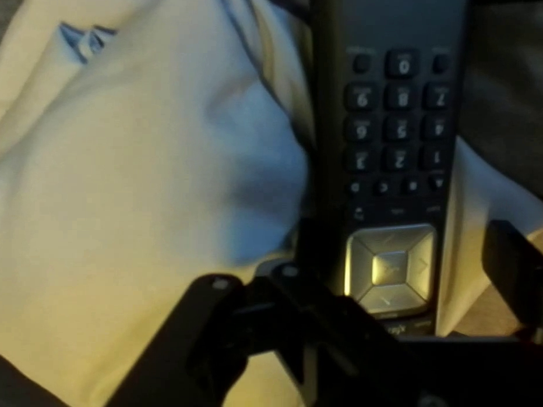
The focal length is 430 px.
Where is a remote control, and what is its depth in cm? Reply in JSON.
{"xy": [390, 30], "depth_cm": 12.8}
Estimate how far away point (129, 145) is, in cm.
12.1
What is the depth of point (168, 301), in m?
0.140
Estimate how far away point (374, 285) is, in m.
0.155
